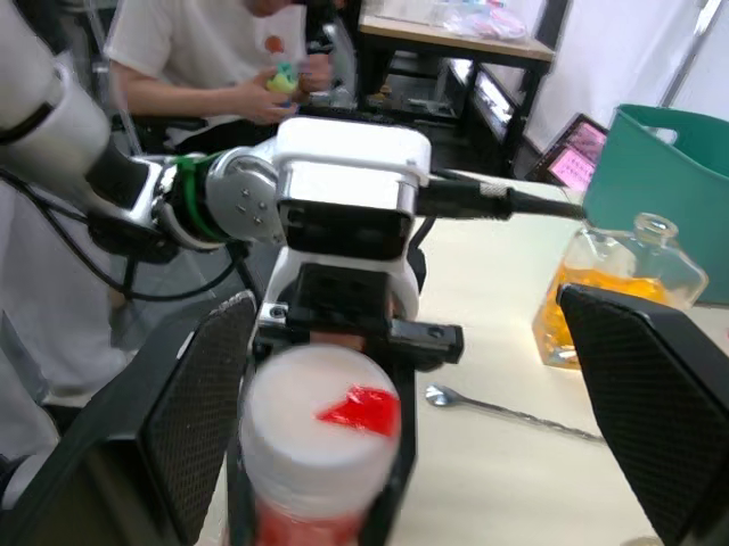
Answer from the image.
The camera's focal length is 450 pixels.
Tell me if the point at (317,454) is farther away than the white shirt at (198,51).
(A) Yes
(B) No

B

